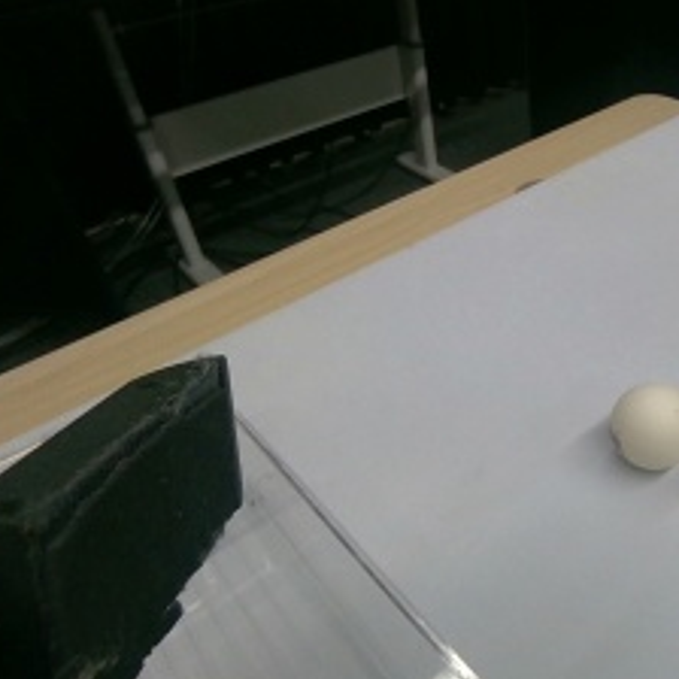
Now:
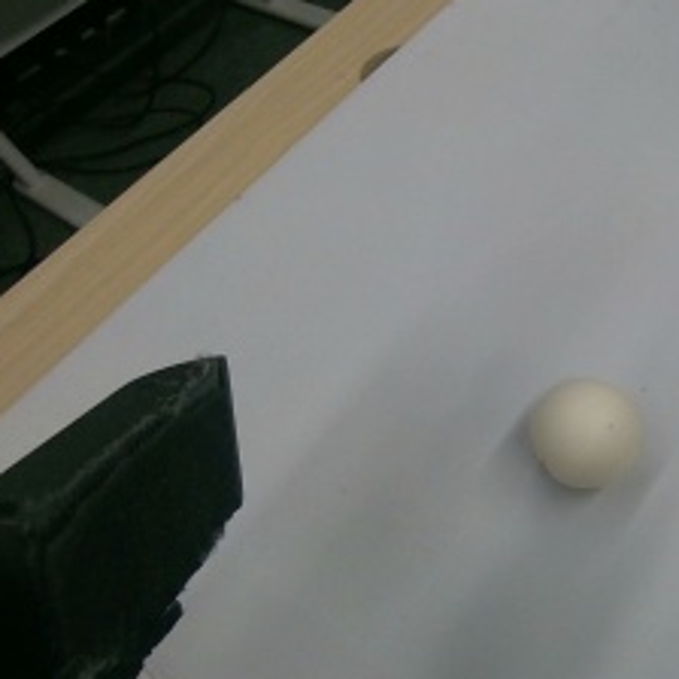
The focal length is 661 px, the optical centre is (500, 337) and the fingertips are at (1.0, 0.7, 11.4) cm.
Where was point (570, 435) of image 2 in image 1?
[643, 414]
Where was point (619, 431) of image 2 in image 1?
out of view
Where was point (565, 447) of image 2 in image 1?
[637, 422]
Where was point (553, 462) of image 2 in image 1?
[626, 434]
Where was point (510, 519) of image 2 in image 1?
[585, 488]
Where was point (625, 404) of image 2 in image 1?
out of view
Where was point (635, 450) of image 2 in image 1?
out of view
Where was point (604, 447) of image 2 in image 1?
[669, 427]
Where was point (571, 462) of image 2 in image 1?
[642, 432]
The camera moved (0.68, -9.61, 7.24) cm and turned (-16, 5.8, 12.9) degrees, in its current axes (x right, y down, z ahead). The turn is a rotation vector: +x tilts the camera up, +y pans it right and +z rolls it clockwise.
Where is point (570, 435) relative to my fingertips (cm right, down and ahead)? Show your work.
In image 1: (643, 414)
Lens distortion: small
Corrected for the turn = (643, 414) rotated by (16, -5.8, -12.9) degrees = (568, 203)
Disparity in y = 203 - 435 = -232 px
Pixels from centre = 203 - 337 = -134 px
Depth = (focal length * move down - pixels from centre * move ahead) / disparity = (661 * (-9.61) - (-134) * 7.24) / (-232) = (-6352.21 - (-970.16)) / (-232) = -5382.05 / (-232) = 23.2 cm
Right of the camera = (x - centre x) * depth / focal length = (570 - 500) * 23.2 / 661 = 2.5 cm
Down from the camera = (y - centre y) * depth / focal length = (435 - 337) * 23.2 / 661 = 3.4 cm
From the fingertips = (right, down, depth) - fingertips = (2.5, 3.4, 23.2) - (1.0, 0.7, 11.4) = (1.5, 2.7, 11.8) cm
Is that point where the fingertips would close? no
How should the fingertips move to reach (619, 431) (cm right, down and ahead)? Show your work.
In image 1: out of view, so can't triangulate
Estimated depth: about 23.1 cm
Right of the camera = (x - centre x) * depth / focal length = (619 - 500) * 23.1 / 661 = 4.2 cm
Down from the camera = (y - centre y) * depth / focal length = (431 - 337) * 23.1 / 661 = 3.3 cm
From the fingertips = (right, down, depth) - fingertips = (4.2, 3.3, 23.1) - (1.0, 0.7, 11.4) = (3.2, 2.6, 11.7) cm
Is that point where the fingertips would close? no
